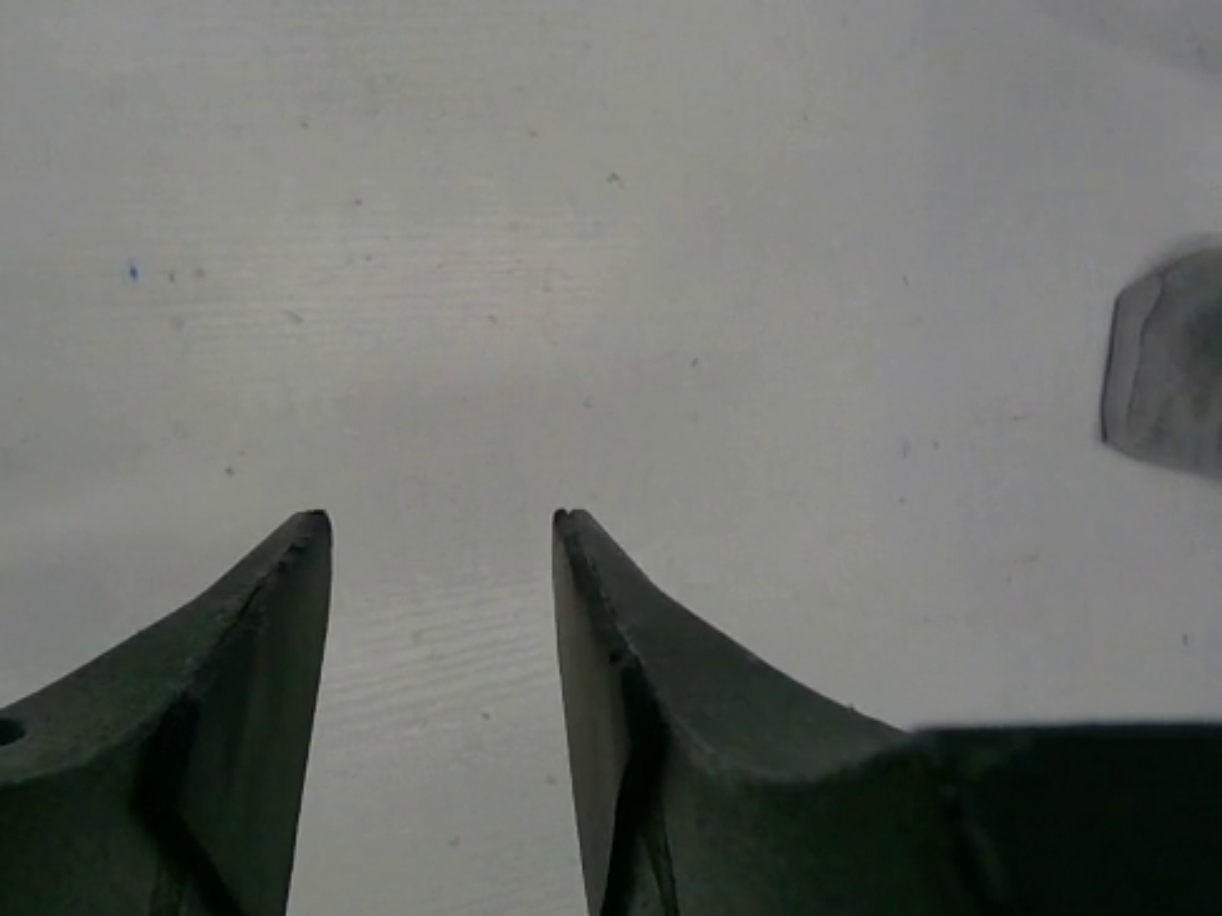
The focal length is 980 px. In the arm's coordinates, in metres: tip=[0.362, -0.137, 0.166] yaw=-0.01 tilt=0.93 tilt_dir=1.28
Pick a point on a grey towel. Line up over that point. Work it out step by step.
Grey towel: at (1193, 400)
Spot straight below the gripper: (284, 457)
Offset right in the image ≈ 0.397 m
Offset up in the image ≈ 0.018 m
Image right, in the arm's axes = (cos(yaw), sin(yaw)) = (cos(-0.01), sin(-0.01)) = (1.000, -0.010)
Image up, in the arm's axes = (-sin(yaw), cos(yaw)) = (0.010, 1.000)
Move = offset right × image right + offset up × image up = 0.397 × (1.000, -0.010) + 0.018 × (0.010, 1.000) = (0.397, 0.014) m
New position = tip + move = (0.362, -0.137) + (0.397, 0.014) = (0.759, -0.123) m
Length of the move = √(0.397² + 0.014²) = 0.397 m
Already lined up (within 0.02 m)? 0.397 ≥ 0.02, so no
